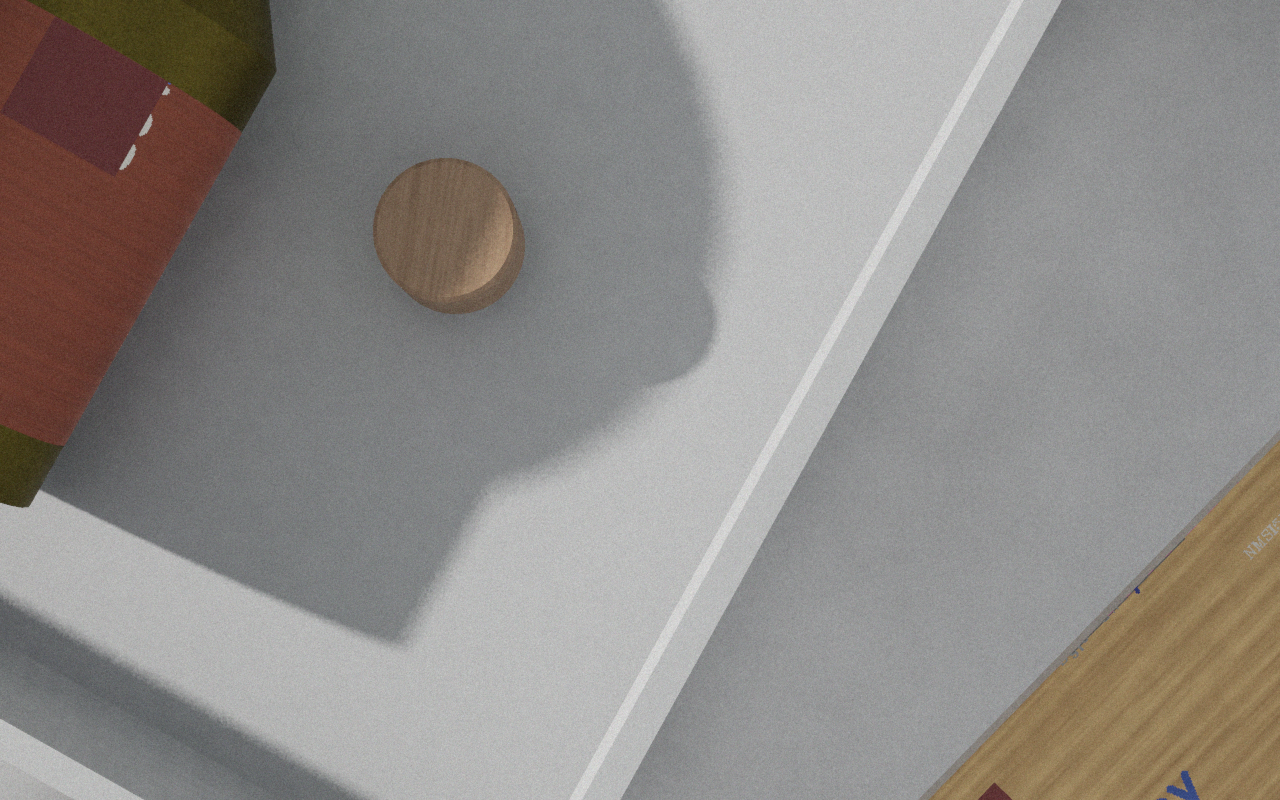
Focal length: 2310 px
From where this photo was taken, how far away is the cylinder near 449,235?
49 cm
What's the depth of the surface at 477,378 in this frame?
52 cm
In this picture, how far from the camera is the surface at 1225,59?
53 cm
What's the depth of the surface at 889,121 in this frame?
52 cm
In this photo, does the surface at 375,578 lie less than 22 cm from the point the shot was taken from? True or false?
False
The surface at 1225,59 from the cylinder near 449,235, distance?
18 cm
What's the distance to the surface at 444,679 from the camera position?
52 cm
